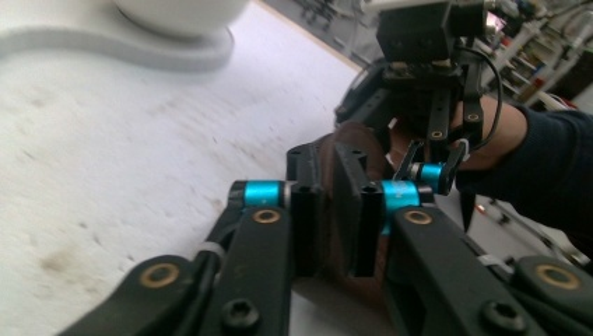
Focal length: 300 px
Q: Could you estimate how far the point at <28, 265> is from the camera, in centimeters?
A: 11.3 cm
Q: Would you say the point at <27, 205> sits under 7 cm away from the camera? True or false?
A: false
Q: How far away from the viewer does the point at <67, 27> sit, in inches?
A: 7.9 in
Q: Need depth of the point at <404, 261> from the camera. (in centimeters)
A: 6.6 cm
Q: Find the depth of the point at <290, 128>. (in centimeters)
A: 27.2 cm
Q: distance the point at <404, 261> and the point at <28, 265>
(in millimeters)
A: 133 mm
